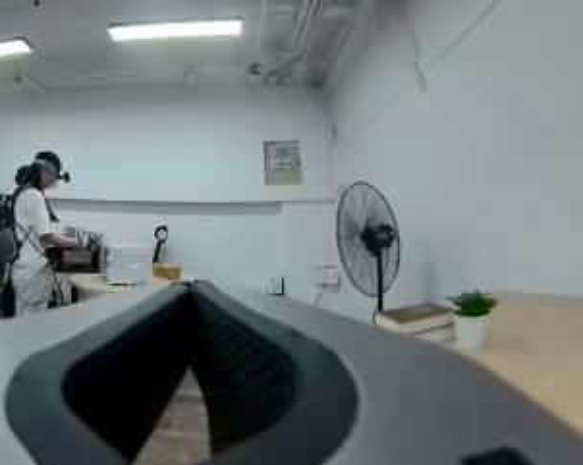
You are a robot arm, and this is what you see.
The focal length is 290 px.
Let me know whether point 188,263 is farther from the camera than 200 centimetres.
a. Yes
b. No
a
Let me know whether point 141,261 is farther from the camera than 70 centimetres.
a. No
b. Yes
b
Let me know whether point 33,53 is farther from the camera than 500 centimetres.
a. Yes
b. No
b
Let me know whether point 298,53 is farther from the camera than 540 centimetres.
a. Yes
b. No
b
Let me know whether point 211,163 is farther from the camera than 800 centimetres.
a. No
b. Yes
a
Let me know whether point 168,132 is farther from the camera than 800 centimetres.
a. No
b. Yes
a
